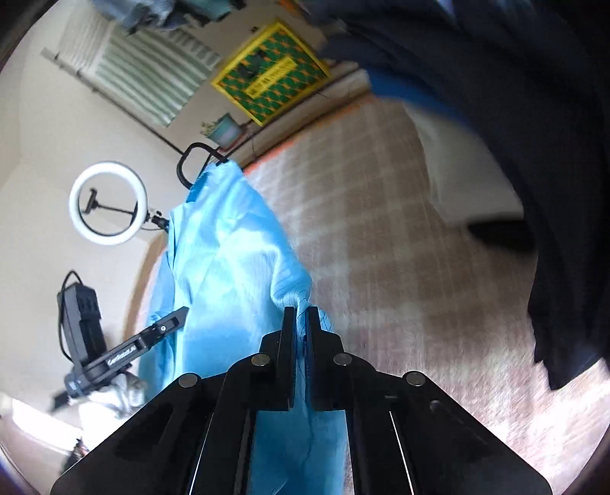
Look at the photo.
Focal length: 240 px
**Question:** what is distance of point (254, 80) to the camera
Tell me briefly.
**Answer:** Roughly 0.61 m.

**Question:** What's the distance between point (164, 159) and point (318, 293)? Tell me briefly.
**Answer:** Approximately 1.74 m.

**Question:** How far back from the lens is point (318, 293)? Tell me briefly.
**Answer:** The depth is 0.17 m.

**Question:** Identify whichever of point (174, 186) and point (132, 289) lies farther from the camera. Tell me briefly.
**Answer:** It would be point (132, 289).

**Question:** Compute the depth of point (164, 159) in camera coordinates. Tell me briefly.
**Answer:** I'd estimate 1.39 m.

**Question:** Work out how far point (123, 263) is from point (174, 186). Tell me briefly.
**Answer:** Roughly 1.36 m in a straight line.

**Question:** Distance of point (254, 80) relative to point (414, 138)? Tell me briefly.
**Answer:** It comes to 0.70 m.

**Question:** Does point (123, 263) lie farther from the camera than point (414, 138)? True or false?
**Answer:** True.

